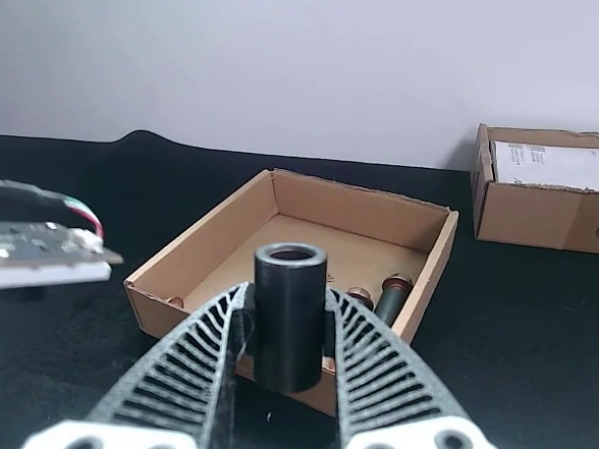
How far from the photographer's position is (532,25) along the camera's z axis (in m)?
0.367

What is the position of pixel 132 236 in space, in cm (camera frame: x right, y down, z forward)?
(-13.5, 1.0, 37.6)

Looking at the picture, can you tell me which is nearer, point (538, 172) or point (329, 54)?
point (538, 172)

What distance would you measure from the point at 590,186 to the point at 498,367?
158 mm

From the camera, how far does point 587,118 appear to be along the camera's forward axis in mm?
395

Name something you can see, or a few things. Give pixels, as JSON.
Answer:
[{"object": "black sleeve", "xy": [289, 313]}]

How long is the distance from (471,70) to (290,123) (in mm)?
172

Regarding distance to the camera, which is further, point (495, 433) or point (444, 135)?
point (444, 135)

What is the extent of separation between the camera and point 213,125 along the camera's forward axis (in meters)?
0.487

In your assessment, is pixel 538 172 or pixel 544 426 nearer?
pixel 544 426

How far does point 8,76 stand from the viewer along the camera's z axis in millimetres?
510

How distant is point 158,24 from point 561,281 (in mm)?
403

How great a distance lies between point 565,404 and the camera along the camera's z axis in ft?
0.776

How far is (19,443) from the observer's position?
0.232 m

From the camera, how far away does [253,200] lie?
357mm

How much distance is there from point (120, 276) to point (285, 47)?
0.247 meters

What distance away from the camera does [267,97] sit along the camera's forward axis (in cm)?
45.4

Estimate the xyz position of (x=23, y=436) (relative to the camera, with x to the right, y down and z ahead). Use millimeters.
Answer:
(-140, 108, 235)
